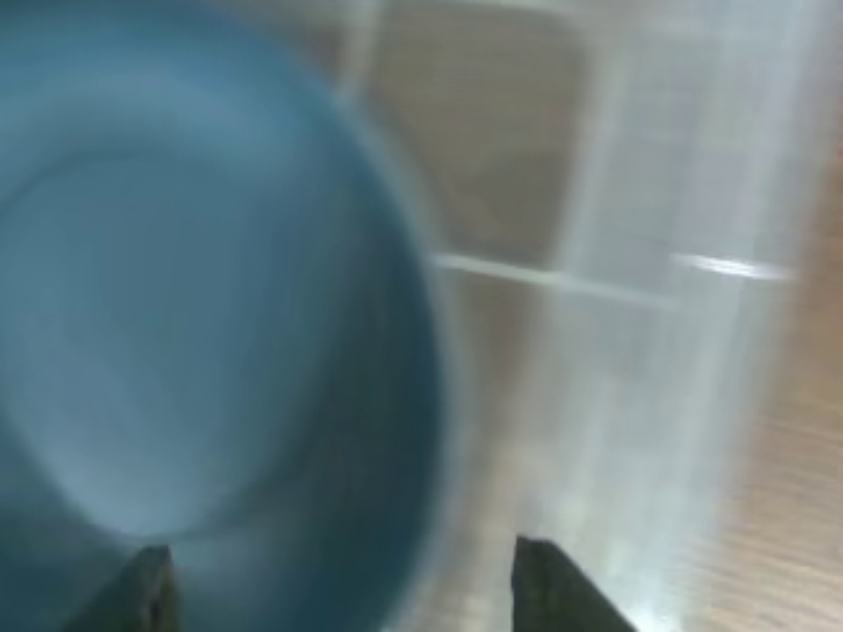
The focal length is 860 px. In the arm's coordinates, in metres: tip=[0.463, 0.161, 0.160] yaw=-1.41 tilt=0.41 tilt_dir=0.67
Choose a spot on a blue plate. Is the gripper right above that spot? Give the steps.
Blue plate: at (82, 338)
Where the gripper would land: (436, 367)
Error right in the picture ≈ -0.110 m
Error up in the picture ≈ 0.004 m
Picture right, in the arm's axes = (cos(yaw), sin(yaw)) = (cos(-1.41), sin(-1.41)) = (0.160, -0.987)
Picture up, in the arm's axes = (-sin(yaw), cos(yaw)) = (0.987, 0.160)
Move = error right × picture right + error up × picture up = -0.110 × (0.160, -0.987) + 0.004 × (0.987, 0.160) = (-0.014, 0.109) m
Target = tip + move = (0.463, 0.161) + (-0.014, 0.109) = (0.449, 0.270) m
Distance to move = √((-0.014)² + 0.109²) = 0.110 m
Lined up (within 0.02 m)? 0.110 ≥ 0.02, so no
